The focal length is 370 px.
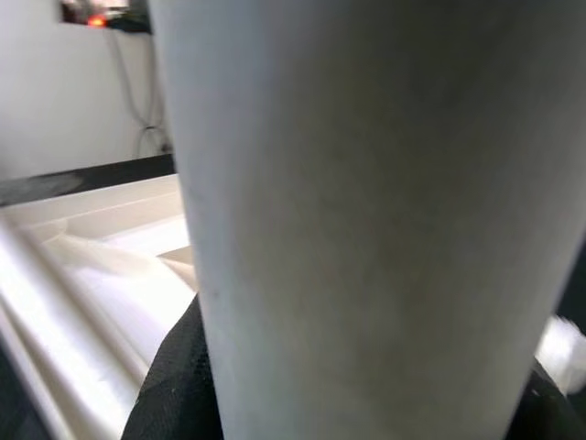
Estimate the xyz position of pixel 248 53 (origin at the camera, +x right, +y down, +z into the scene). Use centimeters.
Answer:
(-0.5, -1.8, 4.2)

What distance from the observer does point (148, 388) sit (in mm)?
61

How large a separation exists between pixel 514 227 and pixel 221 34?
42 millimetres

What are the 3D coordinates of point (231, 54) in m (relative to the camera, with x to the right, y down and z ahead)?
(-0.007, -0.018, 0.043)

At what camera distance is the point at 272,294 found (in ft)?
0.168

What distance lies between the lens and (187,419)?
0.058 meters

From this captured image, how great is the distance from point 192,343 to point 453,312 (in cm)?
4.3

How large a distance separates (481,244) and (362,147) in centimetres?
2.0

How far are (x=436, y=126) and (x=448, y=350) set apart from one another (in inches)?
1.24

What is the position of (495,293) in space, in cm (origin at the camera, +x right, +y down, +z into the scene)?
(2.7, 1.0, 5.0)

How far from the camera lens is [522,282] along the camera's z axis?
0.167ft

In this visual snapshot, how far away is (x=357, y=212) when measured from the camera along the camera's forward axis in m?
0.044

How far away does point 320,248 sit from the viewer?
4.6 cm

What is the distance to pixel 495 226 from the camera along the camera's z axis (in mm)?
46

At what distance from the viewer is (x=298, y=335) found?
0.171 ft

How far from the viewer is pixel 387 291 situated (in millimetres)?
47

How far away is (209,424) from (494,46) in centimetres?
6.6
